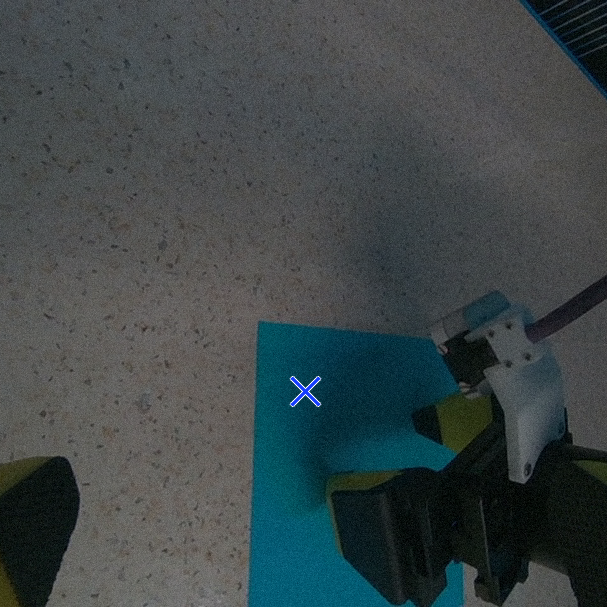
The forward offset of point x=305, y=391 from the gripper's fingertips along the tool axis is 155 millimetres.
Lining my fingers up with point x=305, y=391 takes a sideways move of 4 millimetres to the left.
